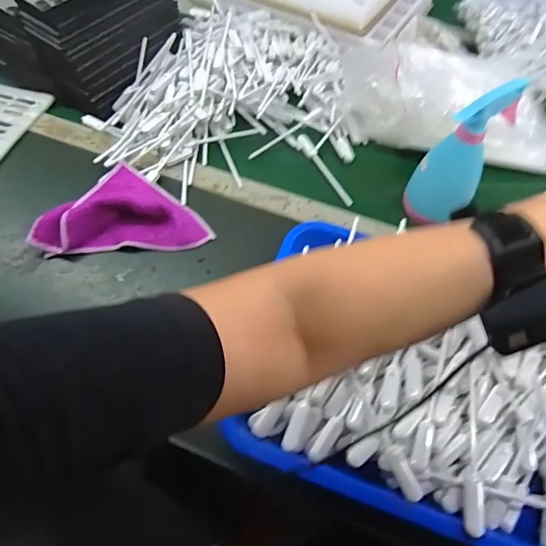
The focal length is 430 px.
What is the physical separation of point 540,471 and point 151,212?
1.626ft

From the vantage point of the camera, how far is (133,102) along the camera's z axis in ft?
2.062

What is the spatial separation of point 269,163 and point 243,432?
37.9 cm

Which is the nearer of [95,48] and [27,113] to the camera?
[95,48]

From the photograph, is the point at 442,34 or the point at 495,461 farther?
the point at 442,34

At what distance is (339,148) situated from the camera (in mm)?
635

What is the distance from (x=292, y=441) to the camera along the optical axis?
0.416 meters

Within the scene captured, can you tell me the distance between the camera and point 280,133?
2.108 feet

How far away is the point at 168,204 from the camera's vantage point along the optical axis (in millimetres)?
559

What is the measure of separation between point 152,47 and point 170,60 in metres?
0.040

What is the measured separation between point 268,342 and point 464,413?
273mm

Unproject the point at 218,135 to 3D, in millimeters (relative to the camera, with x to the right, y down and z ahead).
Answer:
(-81, -212, 641)

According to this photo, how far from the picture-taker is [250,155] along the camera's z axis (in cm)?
63.0

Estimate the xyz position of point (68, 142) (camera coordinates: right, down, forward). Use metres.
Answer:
(-0.303, -0.198, 0.635)

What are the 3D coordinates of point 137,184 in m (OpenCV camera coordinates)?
(-0.181, -0.122, 0.578)

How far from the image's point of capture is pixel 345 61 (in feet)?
2.303

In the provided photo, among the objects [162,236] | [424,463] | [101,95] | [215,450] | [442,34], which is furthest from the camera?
[442,34]

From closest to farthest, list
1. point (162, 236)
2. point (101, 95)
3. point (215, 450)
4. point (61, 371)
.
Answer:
point (61, 371) < point (215, 450) < point (162, 236) < point (101, 95)

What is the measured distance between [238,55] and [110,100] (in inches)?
8.27

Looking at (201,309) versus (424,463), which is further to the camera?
(424,463)

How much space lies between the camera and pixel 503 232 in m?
0.285

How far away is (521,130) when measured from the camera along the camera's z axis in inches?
23.06

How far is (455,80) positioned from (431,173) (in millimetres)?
152
